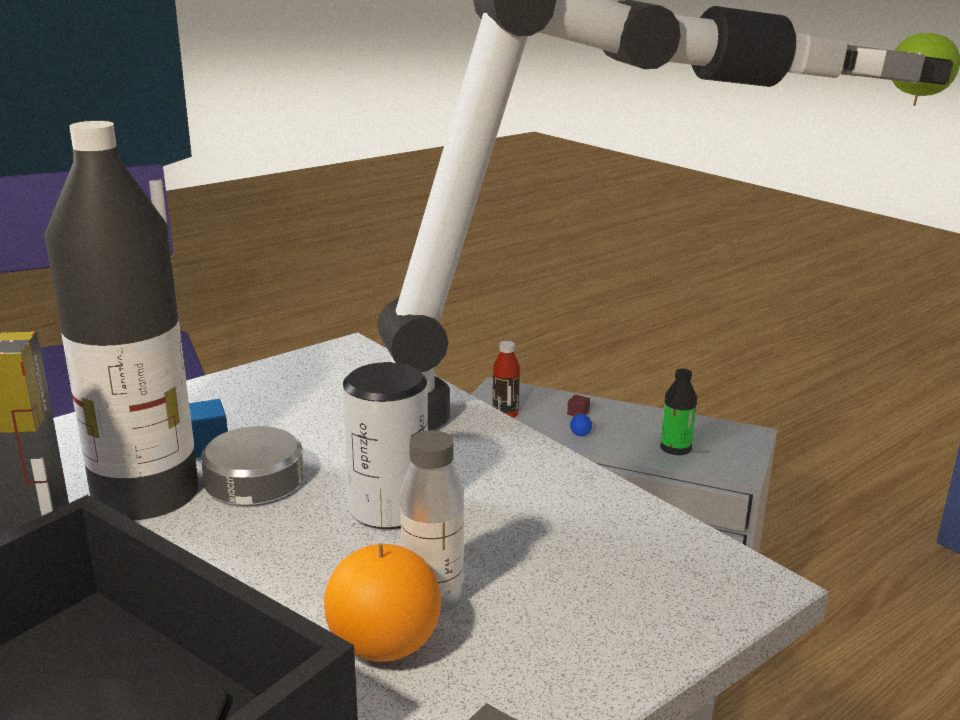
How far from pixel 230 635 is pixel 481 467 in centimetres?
32.4

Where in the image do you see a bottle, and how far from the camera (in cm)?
(121, 333), 74.8 cm

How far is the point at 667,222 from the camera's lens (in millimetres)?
4843

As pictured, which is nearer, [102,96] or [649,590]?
[649,590]

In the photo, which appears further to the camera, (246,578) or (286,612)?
(246,578)

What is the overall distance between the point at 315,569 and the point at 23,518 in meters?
0.209

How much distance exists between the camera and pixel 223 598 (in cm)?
61.5

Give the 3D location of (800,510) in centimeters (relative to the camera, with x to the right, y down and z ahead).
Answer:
(80.6, 37.9, 251.0)

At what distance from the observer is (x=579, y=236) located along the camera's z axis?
4.617m

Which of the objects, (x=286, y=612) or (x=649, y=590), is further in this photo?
(x=649, y=590)

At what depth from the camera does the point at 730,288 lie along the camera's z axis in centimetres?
399.7

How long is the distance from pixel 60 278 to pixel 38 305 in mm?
3296

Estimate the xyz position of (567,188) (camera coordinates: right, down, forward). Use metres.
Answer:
(0.475, -0.932, 5.420)

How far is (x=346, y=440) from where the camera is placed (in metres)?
0.791

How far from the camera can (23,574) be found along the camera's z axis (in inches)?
26.35

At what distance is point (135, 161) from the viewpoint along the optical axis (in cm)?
555.5

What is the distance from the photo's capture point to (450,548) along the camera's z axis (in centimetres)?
69.1

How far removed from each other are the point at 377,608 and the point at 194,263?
3.798m
